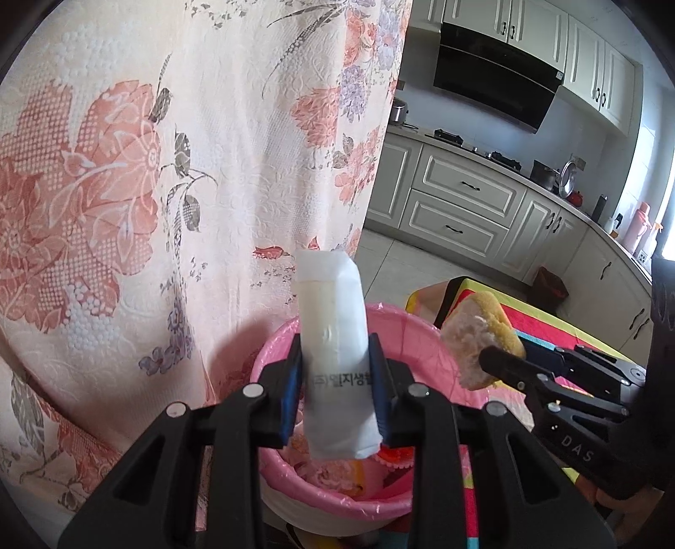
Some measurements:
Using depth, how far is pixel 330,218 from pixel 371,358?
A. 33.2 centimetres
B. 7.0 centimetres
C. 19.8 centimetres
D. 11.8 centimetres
A
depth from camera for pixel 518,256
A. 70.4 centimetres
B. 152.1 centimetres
B
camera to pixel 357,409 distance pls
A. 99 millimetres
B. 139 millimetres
A
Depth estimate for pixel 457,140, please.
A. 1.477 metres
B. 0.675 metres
A
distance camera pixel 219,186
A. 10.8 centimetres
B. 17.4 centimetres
B
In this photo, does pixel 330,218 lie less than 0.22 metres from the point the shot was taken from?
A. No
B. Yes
A
